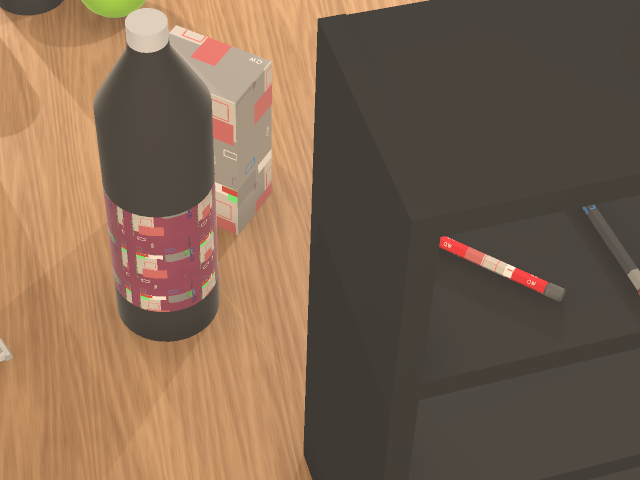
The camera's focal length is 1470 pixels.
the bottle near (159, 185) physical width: 8.5 cm
